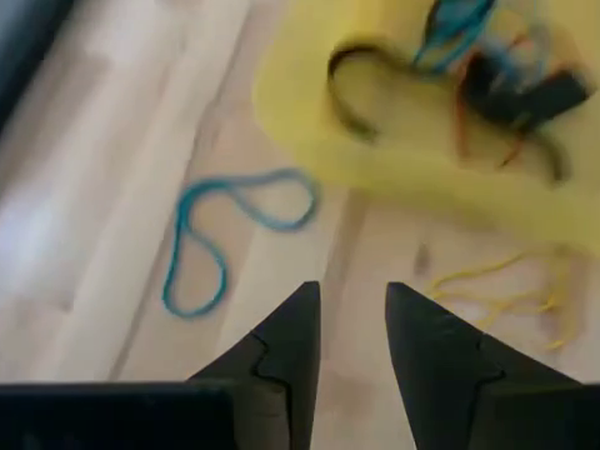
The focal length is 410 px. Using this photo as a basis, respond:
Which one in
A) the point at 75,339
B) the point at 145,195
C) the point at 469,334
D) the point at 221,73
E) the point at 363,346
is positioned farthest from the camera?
the point at 221,73

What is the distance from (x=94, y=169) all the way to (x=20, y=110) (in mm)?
76

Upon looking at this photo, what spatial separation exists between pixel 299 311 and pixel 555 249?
0.176m

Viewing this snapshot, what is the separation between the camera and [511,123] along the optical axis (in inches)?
8.31

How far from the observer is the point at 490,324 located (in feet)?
0.639

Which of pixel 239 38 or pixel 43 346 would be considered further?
pixel 239 38

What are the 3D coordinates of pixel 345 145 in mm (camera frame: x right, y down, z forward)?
(27, -46, 234)

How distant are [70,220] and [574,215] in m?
0.283

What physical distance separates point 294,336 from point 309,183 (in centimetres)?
16.5

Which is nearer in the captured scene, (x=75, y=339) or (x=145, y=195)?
(x=75, y=339)

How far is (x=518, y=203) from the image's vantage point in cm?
20.9

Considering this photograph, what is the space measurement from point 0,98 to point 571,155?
350mm

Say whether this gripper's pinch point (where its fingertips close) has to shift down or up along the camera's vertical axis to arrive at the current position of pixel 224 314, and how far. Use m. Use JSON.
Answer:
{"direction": "down", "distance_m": 0.027}

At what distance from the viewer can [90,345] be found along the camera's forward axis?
21.9 centimetres

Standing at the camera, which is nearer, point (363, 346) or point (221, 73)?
point (363, 346)

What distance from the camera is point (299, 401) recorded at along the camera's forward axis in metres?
0.067

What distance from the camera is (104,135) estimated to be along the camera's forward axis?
26.0cm

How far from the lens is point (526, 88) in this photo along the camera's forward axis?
20.5 centimetres

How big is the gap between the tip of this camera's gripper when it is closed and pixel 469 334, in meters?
0.040

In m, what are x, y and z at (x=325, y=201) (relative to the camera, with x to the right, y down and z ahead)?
(0.015, -0.013, 0.227)

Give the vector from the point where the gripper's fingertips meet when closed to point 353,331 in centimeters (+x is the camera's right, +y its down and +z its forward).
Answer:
(1.2, 3.4, 9.4)

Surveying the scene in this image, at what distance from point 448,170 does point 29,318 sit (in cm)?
24.6

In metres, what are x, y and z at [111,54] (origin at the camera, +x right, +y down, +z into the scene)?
(-0.128, -0.116, 0.280)

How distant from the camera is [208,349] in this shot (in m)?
0.210

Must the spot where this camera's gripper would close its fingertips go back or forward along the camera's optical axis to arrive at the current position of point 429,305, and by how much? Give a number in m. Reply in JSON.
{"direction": "back", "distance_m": 0.021}

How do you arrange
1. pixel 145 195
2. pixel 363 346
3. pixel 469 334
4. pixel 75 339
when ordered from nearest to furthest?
pixel 469 334, pixel 363 346, pixel 75 339, pixel 145 195

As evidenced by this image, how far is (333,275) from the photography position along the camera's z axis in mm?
213
